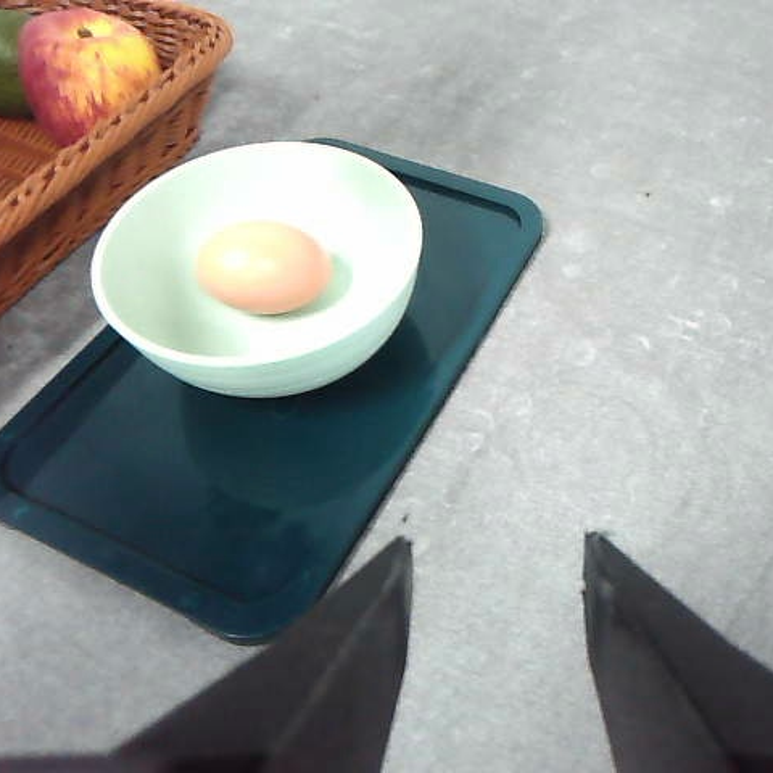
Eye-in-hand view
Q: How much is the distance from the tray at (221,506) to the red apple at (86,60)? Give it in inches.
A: roughly 9.5 inches
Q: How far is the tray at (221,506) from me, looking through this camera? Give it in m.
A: 0.297 meters, roughly.
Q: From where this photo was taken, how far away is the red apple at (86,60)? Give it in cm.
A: The red apple at (86,60) sits about 36.6 centimeters away.
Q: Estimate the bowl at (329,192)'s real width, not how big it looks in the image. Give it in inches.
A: That'd be about 5.0 inches.
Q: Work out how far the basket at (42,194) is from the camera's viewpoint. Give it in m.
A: Maybe 0.319 meters.
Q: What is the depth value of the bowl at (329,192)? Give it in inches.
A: Its depth is about 13.7 inches.
